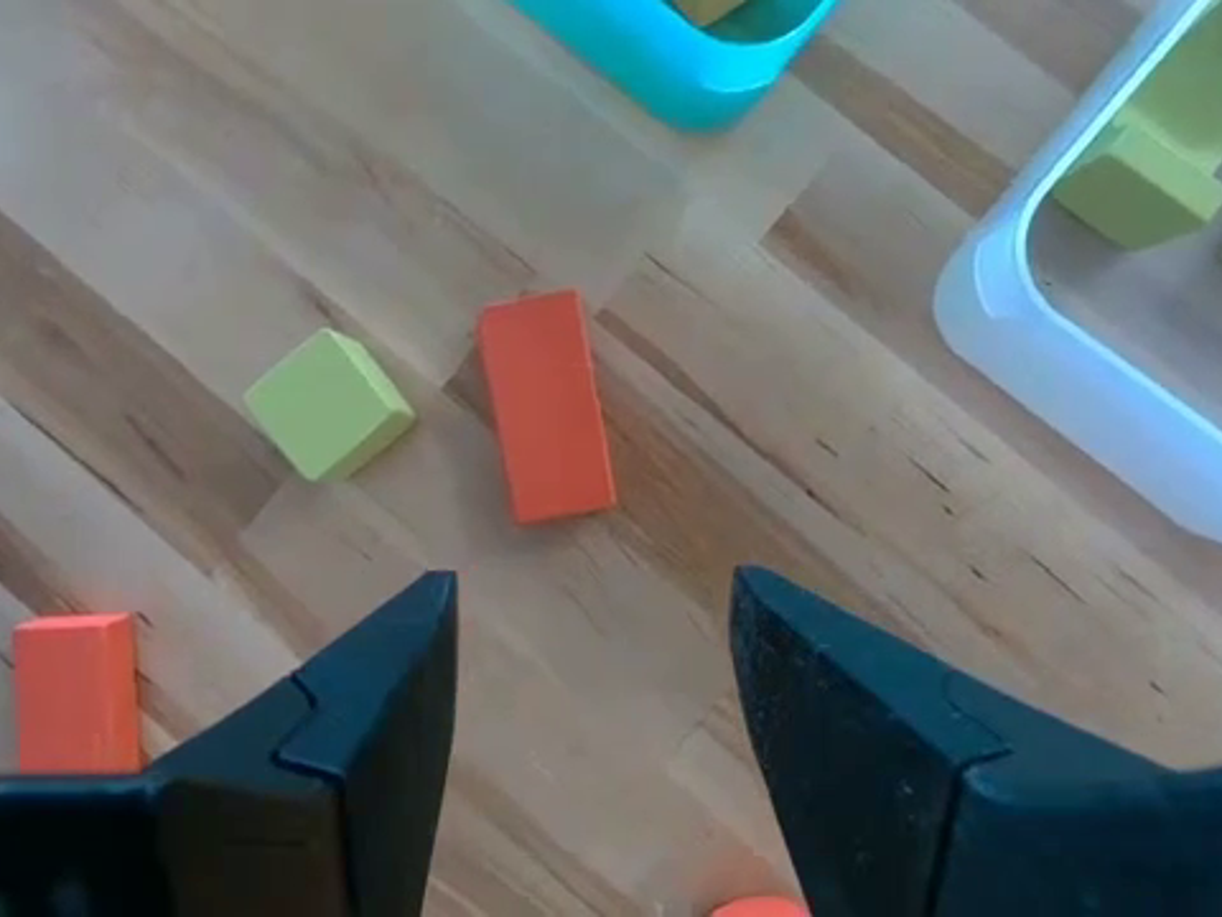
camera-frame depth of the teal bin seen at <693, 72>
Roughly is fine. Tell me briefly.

Approximately 187 millimetres.

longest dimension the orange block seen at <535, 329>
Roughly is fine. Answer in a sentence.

It's about 61 millimetres long.

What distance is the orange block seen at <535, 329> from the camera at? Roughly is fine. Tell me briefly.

227 millimetres from the camera.

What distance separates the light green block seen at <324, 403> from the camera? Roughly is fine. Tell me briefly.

Maybe 215 millimetres.

